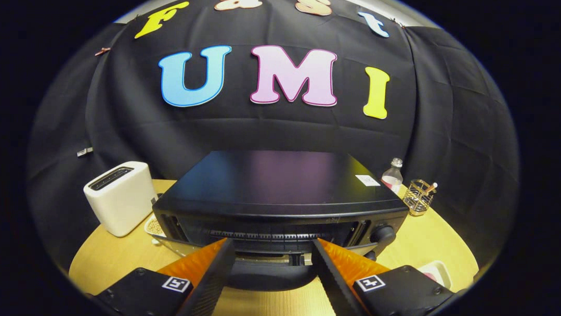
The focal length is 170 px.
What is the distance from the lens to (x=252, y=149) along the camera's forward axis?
0.72 meters

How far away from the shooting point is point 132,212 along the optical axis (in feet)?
1.00

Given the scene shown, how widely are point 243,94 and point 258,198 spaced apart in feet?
1.87

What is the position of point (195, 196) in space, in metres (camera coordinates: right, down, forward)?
(-0.109, 0.055, 0.194)

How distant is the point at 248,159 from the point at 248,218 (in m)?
0.18

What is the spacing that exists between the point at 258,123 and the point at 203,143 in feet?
0.84

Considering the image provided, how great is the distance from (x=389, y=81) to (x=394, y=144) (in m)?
0.39

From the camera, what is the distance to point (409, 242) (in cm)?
29.2

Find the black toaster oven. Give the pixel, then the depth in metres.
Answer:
(278, 189), 0.218 metres

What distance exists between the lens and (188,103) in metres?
0.61

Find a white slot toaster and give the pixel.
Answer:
(119, 195)

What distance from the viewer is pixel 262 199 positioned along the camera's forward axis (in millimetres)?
195

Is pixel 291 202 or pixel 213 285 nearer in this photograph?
pixel 213 285

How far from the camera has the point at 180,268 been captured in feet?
0.24

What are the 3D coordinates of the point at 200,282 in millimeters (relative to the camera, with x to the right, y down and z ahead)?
(-44, 78, 61)

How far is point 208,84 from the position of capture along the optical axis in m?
0.59

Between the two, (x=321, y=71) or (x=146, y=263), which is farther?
(x=321, y=71)

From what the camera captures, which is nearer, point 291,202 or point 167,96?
point 291,202

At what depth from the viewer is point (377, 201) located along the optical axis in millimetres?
189

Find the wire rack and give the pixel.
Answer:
[268,236]

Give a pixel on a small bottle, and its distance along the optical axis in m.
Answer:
[392, 174], 0.383 m

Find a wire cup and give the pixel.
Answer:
(419, 197)
